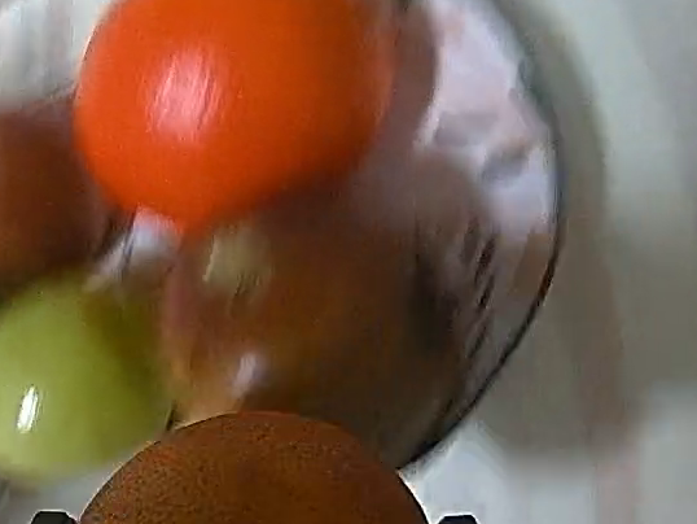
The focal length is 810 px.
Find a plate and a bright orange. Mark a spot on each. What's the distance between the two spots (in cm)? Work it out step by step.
Plate: at (525, 186), depth ≈ 17.8 cm
Bright orange: at (233, 88), depth ≈ 17.0 cm
Difference in the image plane ≈ 7.0 cm
Depth difference = 17.8 − 17.0 = 0.8 cm
Straight-line distance = √(difference in the image plane² + depth difference²) = √(7.0² + 0.8²) = 7.0 cm
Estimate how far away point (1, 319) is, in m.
0.216
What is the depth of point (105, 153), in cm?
19.4
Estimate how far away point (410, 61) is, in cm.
21.1
